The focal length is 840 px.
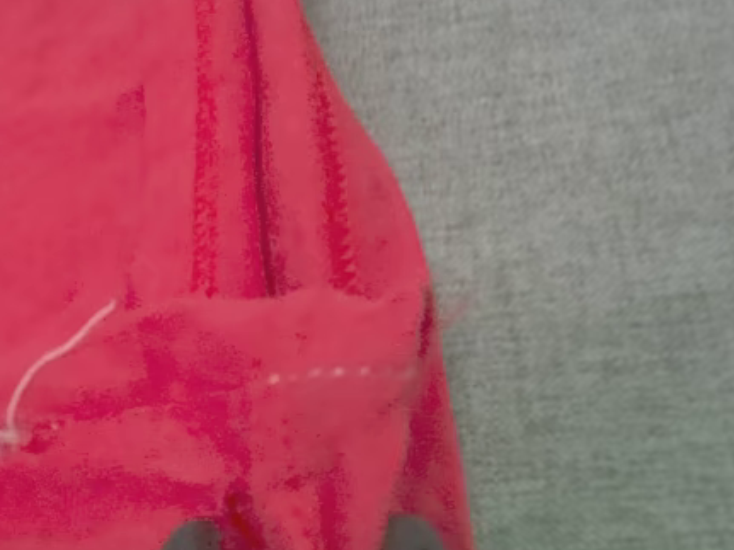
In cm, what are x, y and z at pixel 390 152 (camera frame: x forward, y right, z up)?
(15.3, 0.4, 2.1)

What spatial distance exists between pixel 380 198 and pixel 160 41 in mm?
48

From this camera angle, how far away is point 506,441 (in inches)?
4.68

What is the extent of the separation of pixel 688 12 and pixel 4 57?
0.408ft

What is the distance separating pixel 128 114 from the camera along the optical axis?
145 mm

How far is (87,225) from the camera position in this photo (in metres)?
0.134

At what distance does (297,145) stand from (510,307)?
0.040 meters

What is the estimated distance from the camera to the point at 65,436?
0.358 ft

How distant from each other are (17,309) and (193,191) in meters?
0.033

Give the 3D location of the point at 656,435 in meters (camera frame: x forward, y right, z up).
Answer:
(0.116, 0.039, -0.022)

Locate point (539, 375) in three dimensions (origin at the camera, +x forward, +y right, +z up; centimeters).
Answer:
(12.4, 2.4, -1.5)

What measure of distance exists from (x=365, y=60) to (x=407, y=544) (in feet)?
0.344

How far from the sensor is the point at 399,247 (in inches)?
5.07

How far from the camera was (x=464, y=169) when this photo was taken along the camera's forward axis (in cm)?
14.8

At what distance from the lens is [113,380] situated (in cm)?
10.9

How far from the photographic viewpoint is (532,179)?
144mm

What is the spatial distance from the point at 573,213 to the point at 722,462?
0.147 ft

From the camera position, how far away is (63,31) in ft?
0.532
